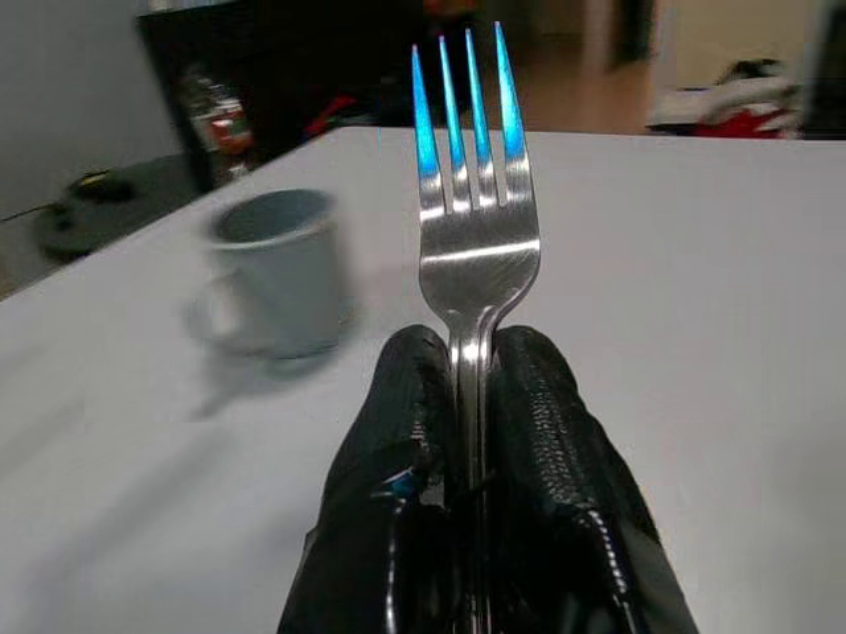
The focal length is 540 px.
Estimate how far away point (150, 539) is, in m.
0.246
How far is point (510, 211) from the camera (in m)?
0.118
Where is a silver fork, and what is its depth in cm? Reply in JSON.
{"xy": [480, 250], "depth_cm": 11.5}
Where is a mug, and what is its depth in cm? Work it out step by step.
Position in the image: (274, 304)
Opposite edges: (226, 274), (340, 274)
Size in the image = 340 - 226 = 114 px
Actual size ~ 6.0 cm
Distance = focal length * actual size / size in the image = 540 * 6.0 / 114 = 28.4 cm
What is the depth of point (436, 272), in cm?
11.4
